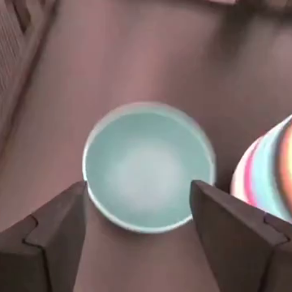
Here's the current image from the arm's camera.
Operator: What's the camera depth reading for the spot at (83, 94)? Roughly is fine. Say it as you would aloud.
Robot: forty centimetres
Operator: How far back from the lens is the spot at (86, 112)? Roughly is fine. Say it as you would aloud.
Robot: thirty-nine centimetres
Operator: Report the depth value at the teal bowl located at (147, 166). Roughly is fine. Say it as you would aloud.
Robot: thirty-three centimetres
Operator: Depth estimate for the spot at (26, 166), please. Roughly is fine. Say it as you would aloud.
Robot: thirty-four centimetres
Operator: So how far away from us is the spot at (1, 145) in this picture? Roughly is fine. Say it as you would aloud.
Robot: thirty-five centimetres
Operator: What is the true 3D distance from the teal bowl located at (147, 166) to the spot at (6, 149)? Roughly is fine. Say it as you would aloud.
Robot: twenty centimetres
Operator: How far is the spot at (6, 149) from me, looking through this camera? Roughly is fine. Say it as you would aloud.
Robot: thirty-five centimetres
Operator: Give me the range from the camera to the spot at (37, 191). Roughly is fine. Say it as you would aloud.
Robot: thirty-three centimetres
